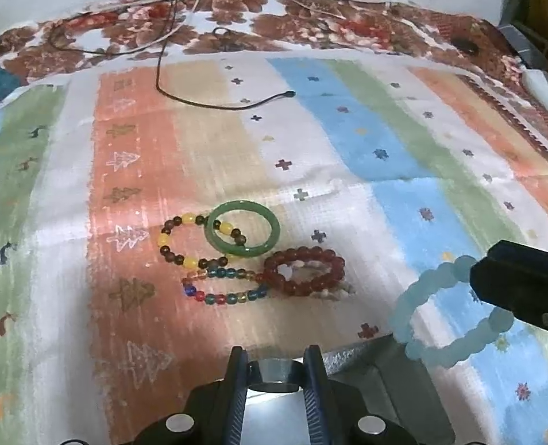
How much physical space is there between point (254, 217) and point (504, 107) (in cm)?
77.8

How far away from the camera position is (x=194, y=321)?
0.916ft

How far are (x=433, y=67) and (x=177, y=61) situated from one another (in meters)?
0.629

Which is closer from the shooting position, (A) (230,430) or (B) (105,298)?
(A) (230,430)

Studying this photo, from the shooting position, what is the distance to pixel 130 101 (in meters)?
0.496

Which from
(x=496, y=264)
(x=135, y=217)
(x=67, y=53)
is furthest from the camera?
(x=67, y=53)

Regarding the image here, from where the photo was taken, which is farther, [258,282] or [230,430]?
[258,282]

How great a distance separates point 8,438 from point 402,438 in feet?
0.953

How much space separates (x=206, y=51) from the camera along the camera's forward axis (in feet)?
2.155

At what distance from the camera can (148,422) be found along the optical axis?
21.2 cm

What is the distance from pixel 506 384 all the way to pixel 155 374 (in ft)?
1.048

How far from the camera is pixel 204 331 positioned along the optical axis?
0.274 m

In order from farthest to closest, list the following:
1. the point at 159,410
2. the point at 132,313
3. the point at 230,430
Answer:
the point at 132,313, the point at 159,410, the point at 230,430

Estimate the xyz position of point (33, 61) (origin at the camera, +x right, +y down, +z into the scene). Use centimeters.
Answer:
(-53.0, -38.4, 59.7)

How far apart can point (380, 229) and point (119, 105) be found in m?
0.418

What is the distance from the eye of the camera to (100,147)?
420mm

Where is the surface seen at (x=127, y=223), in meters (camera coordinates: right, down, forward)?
(-0.150, -0.003, 0.341)

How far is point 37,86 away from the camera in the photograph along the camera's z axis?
1.724ft

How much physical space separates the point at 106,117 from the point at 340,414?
0.512 meters

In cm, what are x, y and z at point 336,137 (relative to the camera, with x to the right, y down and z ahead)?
(8.8, -12.1, 48.4)

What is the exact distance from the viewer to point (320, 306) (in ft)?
1.002

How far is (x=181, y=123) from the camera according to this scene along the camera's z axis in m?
0.468

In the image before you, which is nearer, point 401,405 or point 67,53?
point 401,405
